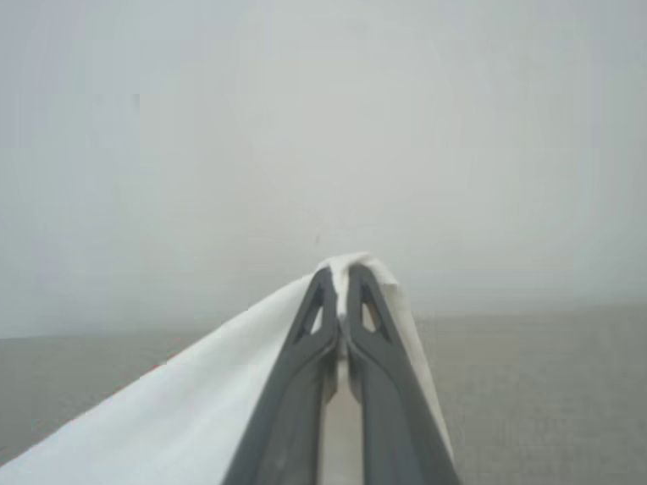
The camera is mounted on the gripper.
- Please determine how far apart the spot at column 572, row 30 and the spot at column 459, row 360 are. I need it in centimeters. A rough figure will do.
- The segment joining the spot at column 572, row 30 and the spot at column 459, row 360 has a length of 34 cm.
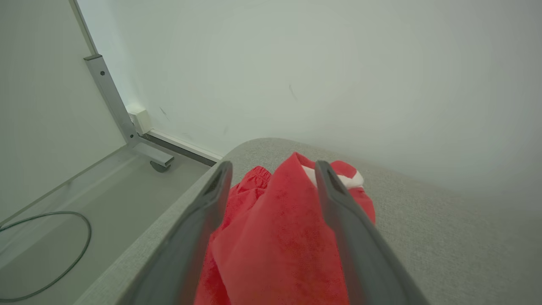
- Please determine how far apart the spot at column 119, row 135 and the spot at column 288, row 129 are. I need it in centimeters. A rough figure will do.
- The segment joining the spot at column 119, row 135 and the spot at column 288, row 129 has a length of 60 cm.
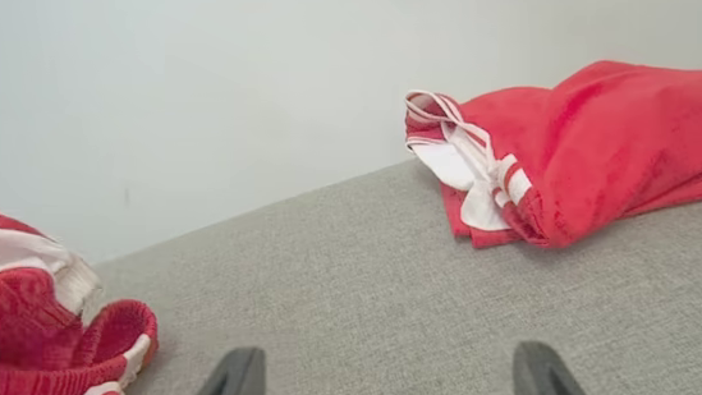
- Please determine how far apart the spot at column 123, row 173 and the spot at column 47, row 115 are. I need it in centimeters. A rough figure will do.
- The segment joining the spot at column 123, row 173 and the spot at column 47, row 115 has a length of 7 cm.
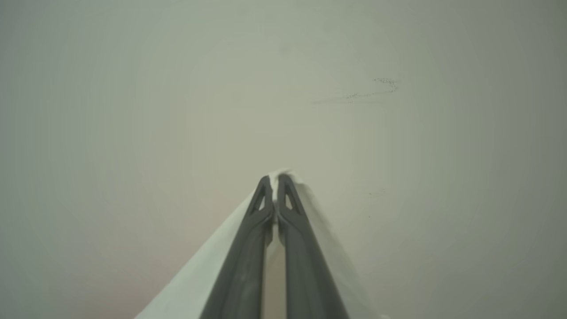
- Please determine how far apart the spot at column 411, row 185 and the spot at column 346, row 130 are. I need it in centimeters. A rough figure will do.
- The segment joining the spot at column 411, row 185 and the spot at column 346, row 130 has a length of 13 cm.
